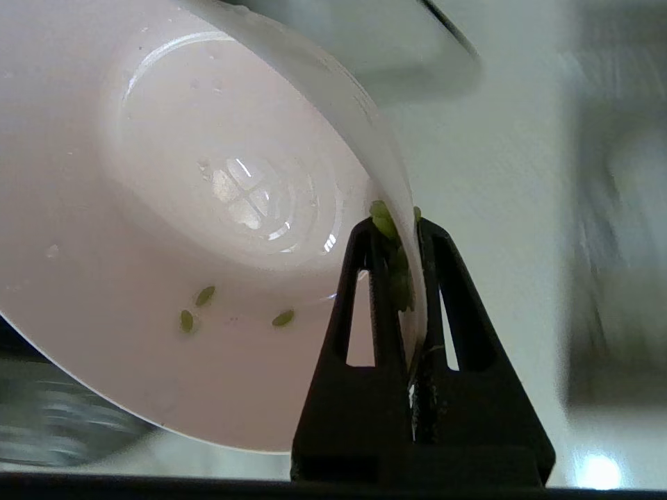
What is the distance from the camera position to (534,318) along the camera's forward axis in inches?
16.63

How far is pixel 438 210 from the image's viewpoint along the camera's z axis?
0.43 m

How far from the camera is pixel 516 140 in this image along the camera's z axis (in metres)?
0.41

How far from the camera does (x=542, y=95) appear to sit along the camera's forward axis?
40.8 centimetres

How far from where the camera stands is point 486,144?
41.4cm

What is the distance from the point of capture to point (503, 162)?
16.24 inches
